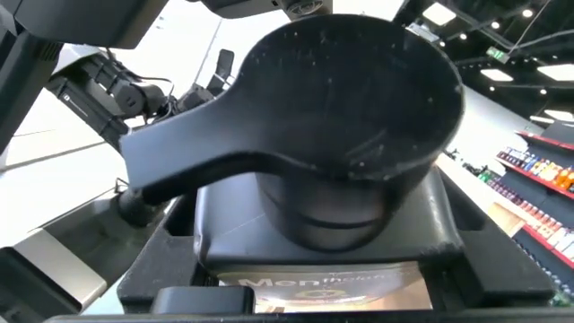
The surface at x=132, y=102 sits 51.4 cm from the camera.
From the viewpoint of this photo, the surface at x=137, y=107 is 51.3 cm away.
The surface at x=137, y=107 and the surface at x=132, y=102 sit about 1.3 cm from each other.
